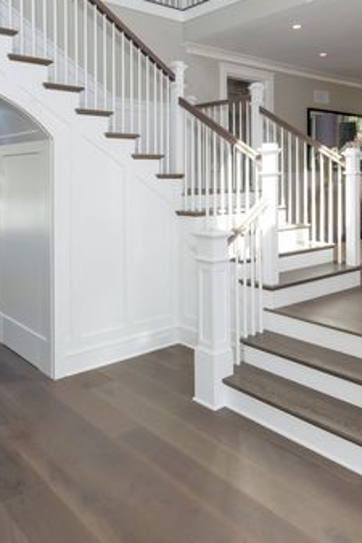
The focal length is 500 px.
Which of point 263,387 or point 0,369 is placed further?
point 0,369

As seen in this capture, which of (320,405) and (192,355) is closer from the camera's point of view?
(320,405)

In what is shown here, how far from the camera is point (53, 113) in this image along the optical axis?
358cm

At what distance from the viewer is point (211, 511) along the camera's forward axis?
254 cm

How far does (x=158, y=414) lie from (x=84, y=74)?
2.63 m

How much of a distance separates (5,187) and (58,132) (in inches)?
41.5

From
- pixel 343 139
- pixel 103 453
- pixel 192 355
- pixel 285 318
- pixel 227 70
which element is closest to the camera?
pixel 103 453

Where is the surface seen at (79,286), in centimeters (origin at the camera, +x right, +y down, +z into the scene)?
(-80, 7, 398)

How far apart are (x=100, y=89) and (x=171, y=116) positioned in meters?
0.71

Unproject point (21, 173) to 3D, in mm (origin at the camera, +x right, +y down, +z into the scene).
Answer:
(-1358, -858, 4115)

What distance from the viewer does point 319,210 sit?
5.62 metres

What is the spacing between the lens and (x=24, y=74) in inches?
132

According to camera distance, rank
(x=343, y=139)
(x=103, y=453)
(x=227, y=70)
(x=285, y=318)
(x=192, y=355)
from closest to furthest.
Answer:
(x=103, y=453) → (x=285, y=318) → (x=192, y=355) → (x=227, y=70) → (x=343, y=139)

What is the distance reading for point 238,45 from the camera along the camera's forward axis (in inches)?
239

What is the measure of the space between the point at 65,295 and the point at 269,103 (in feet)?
16.0

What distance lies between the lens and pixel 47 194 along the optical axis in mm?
3777

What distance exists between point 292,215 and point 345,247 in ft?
2.33

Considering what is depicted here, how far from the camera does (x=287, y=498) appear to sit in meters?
2.65

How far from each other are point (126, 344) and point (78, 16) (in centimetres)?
284

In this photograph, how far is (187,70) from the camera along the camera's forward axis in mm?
6087

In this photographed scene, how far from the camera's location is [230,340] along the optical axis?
356 cm

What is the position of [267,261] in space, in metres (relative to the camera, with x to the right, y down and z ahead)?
(0.68, -0.12, 4.08)
